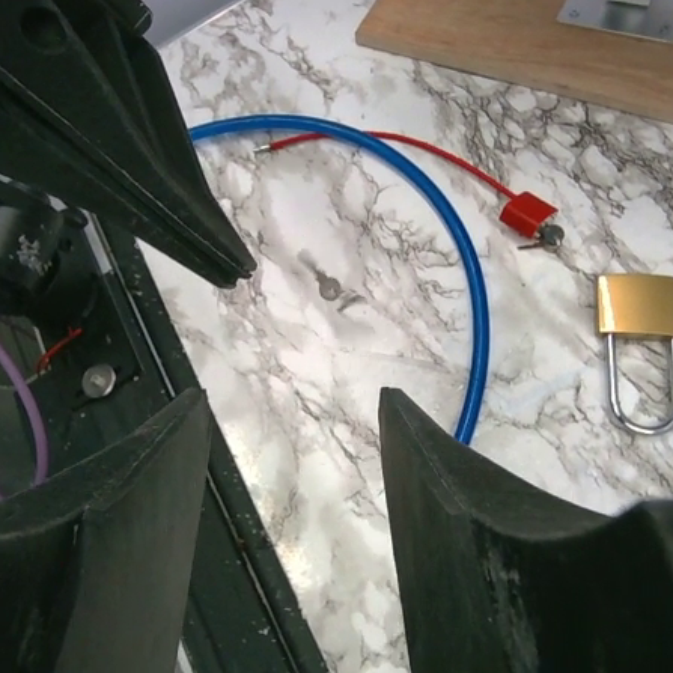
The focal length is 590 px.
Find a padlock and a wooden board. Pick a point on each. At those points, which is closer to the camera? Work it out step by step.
Padlock: at (639, 306), depth ≈ 41.1 cm
Wooden board: at (475, 15), depth ≈ 54.2 cm
Compare the depths: 41.1 < 54.2
Answer: padlock
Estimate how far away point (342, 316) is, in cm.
47.3
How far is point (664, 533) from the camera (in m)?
0.033
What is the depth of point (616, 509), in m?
0.381
